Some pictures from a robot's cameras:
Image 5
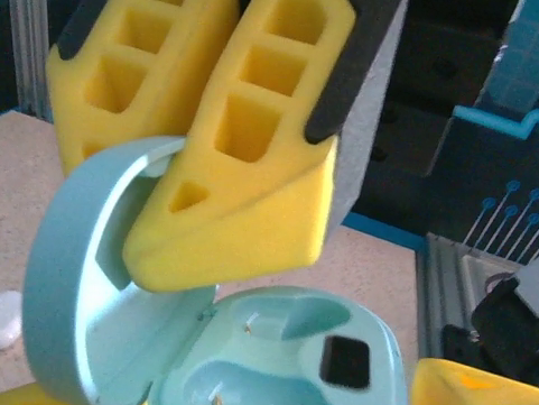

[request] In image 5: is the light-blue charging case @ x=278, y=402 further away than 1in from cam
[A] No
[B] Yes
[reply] [B]
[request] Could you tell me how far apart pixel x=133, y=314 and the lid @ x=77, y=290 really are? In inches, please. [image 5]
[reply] 1.0in
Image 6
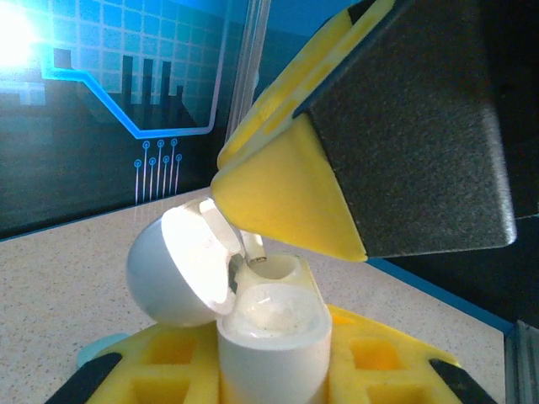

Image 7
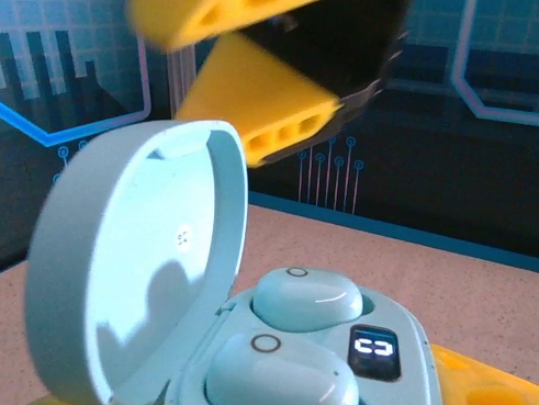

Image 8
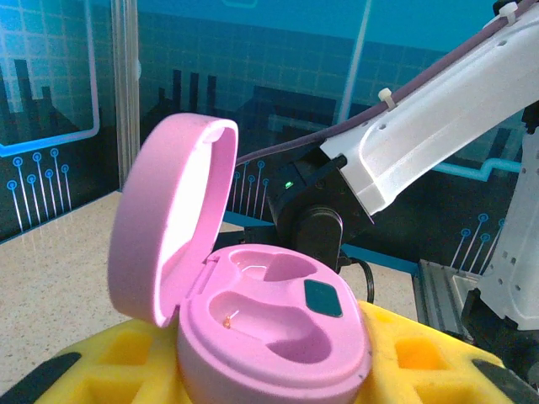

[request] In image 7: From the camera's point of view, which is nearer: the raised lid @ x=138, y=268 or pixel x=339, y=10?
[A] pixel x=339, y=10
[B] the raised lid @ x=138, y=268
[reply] [B]
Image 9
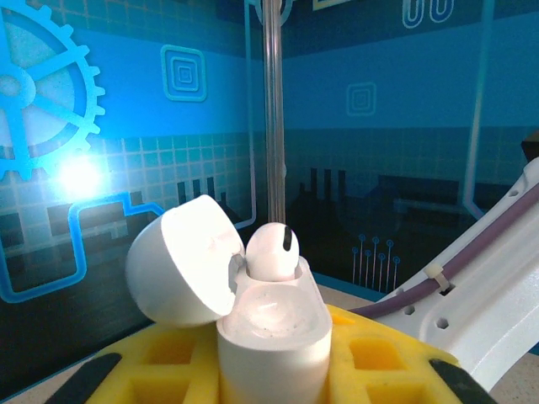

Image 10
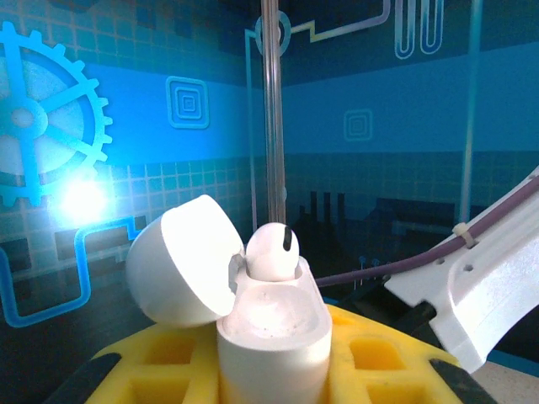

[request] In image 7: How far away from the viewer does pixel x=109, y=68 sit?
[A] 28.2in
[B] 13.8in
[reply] [A]
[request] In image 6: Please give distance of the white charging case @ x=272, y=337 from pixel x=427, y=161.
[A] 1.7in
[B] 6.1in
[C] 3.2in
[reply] [A]
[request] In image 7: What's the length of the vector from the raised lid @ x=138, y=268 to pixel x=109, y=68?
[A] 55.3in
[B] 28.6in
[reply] [B]
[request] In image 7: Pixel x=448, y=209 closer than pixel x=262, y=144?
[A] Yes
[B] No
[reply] [B]
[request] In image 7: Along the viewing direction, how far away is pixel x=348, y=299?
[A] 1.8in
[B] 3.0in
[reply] [B]
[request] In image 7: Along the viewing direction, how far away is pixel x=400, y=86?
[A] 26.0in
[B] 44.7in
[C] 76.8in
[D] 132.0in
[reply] [A]
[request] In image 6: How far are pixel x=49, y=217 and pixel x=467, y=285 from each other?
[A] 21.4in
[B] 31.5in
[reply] [B]
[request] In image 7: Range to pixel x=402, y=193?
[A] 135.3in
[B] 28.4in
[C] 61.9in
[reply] [B]
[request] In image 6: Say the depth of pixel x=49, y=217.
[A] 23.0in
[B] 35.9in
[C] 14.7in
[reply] [A]
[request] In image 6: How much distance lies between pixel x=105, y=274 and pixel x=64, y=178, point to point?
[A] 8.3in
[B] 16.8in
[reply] [A]
